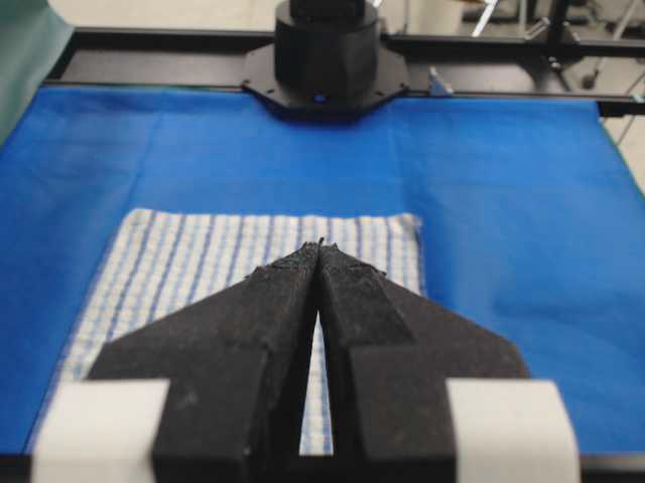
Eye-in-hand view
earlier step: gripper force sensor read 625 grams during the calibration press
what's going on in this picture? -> a black gripper with white pads is held over a table covered in blue fabric, with a striped cloth lying flat on it and a black mount at the far edge.
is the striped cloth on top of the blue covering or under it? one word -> on
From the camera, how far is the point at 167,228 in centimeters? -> 59.6 centimeters.
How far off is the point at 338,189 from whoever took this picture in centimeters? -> 64.4 centimeters.
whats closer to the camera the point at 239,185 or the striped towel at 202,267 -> The striped towel at 202,267.
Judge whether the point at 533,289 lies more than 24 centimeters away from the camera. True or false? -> False.
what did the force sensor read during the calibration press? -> 625 grams
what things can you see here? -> striped cloth, blue covering, black gripper fingers, black mount
